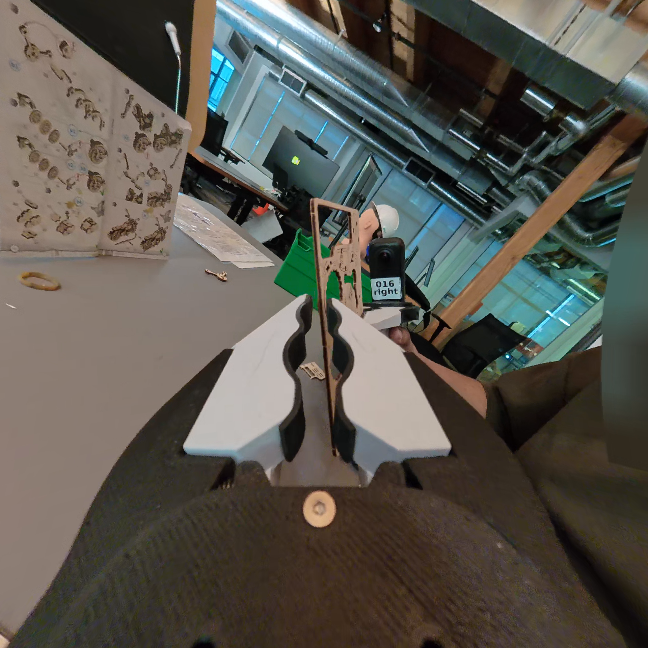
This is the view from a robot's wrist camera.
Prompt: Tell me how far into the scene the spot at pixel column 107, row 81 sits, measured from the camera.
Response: 0.23 metres

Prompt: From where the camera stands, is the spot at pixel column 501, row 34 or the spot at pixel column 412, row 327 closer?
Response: the spot at pixel column 501, row 34

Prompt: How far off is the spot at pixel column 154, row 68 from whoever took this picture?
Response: 0.28 metres

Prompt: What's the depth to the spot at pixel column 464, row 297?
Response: 2.68 metres

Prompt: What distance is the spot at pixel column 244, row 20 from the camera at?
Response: 4.84 metres

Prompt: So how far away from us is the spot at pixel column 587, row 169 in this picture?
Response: 2.28 metres

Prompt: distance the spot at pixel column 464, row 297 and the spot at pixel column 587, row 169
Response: 1.38 metres

